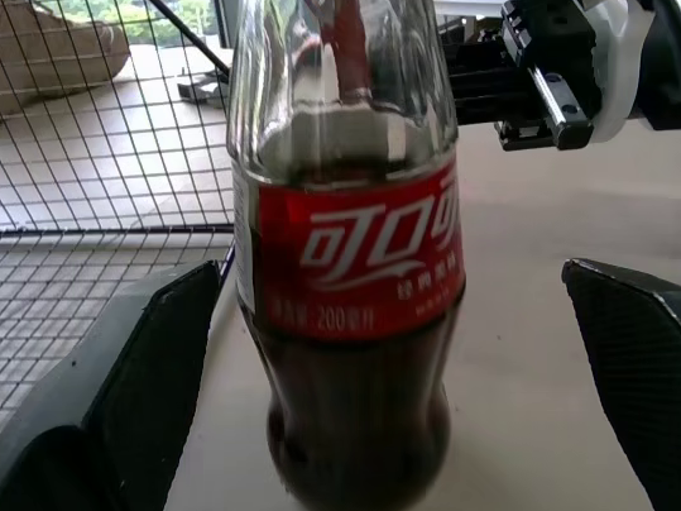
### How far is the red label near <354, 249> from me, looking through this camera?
9.5 cm

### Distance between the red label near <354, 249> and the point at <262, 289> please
2.3 cm

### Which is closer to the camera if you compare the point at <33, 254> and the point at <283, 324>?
the point at <283, 324>

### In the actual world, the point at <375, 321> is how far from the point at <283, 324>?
1.9 cm

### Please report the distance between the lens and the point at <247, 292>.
10.9 cm

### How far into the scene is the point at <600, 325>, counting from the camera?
8.6 cm

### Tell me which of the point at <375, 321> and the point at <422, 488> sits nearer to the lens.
the point at <375, 321>

